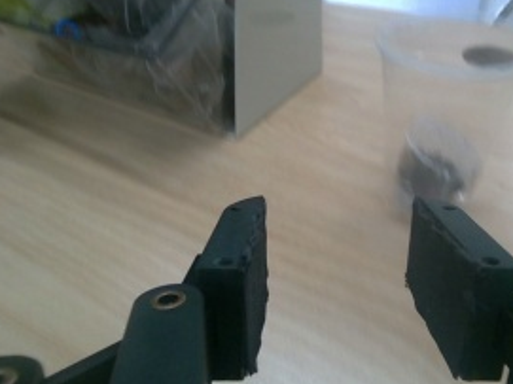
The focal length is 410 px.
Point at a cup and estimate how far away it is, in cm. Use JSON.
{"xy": [440, 89], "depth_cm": 17.3}
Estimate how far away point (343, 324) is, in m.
0.185
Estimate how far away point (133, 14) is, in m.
0.302
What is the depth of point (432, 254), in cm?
8.9
